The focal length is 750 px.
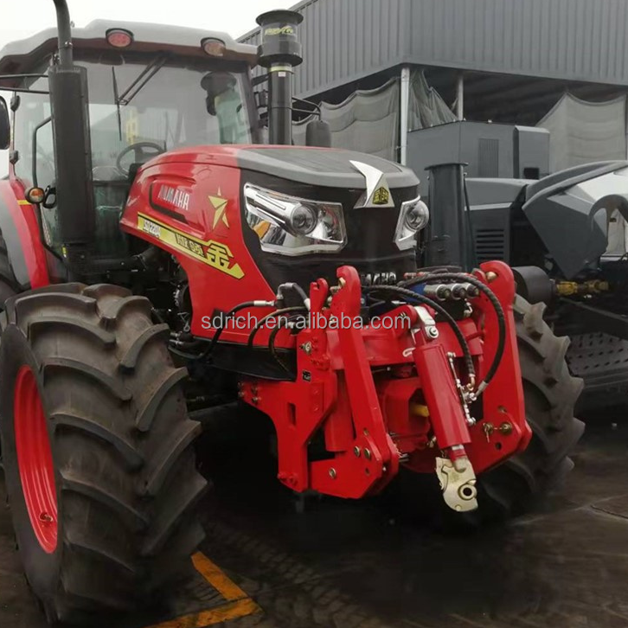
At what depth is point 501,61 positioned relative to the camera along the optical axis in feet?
46.6

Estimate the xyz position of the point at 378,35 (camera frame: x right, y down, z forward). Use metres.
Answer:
(1.14, -4.91, 13.29)

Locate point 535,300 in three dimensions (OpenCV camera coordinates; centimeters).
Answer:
(142, -9, 482)

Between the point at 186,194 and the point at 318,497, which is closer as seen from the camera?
the point at 186,194

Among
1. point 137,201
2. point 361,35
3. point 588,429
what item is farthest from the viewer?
point 361,35

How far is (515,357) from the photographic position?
2.71 metres

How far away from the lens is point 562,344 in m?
3.45

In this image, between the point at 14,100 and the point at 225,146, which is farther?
the point at 14,100

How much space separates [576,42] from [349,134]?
5364 millimetres

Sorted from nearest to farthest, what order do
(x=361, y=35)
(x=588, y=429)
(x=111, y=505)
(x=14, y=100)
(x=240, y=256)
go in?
(x=111, y=505) → (x=240, y=256) → (x=14, y=100) → (x=588, y=429) → (x=361, y=35)

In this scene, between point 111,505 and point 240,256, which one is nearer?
point 111,505

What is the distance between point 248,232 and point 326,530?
59.8 inches

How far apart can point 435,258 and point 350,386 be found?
9.23 ft

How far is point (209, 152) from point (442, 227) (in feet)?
9.00

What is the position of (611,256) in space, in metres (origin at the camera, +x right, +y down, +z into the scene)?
(2.22, -0.43, 5.61)

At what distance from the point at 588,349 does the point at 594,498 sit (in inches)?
61.1

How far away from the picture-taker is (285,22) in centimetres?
369

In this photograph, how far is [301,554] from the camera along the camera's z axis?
129 inches

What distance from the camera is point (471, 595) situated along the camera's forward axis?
9.50ft

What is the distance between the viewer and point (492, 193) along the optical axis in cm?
592

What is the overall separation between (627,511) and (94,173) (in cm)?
313

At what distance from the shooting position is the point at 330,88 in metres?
14.7

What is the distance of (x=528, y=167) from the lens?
7296 millimetres
